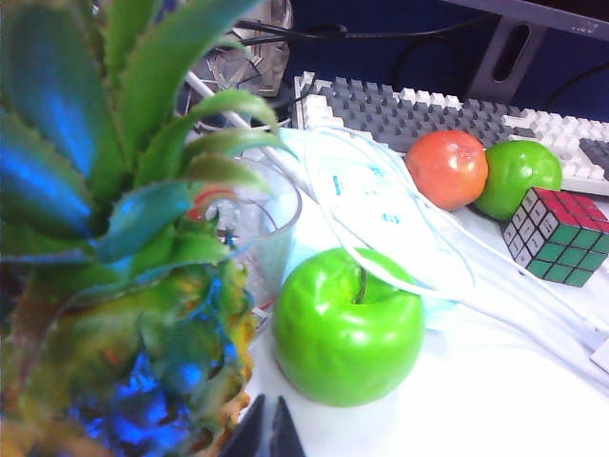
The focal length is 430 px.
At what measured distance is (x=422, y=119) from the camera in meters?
0.494

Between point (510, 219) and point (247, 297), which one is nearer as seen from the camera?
point (247, 297)

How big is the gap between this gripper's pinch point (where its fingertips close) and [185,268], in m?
0.048

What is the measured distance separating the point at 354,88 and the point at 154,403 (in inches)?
18.01

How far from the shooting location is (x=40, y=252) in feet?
0.326

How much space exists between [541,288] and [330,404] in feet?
0.779

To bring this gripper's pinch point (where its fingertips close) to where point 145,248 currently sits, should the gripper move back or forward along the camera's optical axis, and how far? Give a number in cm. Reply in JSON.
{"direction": "forward", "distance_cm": 1.9}

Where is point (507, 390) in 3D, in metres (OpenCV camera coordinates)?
(0.123, 0.102, 0.274)

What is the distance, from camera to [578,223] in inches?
13.50

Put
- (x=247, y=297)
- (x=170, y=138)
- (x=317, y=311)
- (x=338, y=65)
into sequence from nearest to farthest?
(x=170, y=138) → (x=247, y=297) → (x=317, y=311) → (x=338, y=65)

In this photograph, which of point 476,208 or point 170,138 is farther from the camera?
point 476,208

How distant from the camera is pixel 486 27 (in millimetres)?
525

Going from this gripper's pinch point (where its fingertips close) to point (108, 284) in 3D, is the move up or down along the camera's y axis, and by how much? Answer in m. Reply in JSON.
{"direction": "up", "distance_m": 0.024}

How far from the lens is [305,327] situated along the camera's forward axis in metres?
0.206

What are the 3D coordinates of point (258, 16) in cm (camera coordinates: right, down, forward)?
(-5.5, -21.5, 43.7)

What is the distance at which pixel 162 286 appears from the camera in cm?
12.0

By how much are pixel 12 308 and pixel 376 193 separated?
0.269 metres

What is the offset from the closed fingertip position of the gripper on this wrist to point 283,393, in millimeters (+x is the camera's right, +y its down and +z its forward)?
(-7, 53, 144)

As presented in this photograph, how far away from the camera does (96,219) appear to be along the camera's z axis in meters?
0.100

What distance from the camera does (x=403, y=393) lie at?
0.254 meters

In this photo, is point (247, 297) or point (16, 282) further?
point (247, 297)

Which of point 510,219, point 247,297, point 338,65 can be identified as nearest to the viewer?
point 247,297

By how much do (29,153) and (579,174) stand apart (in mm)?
539

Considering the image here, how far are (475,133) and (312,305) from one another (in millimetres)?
374

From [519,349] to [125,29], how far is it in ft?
1.016

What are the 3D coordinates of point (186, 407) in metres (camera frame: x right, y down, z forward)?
(-0.037, 0.052, 0.127)

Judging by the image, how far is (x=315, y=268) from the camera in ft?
0.731
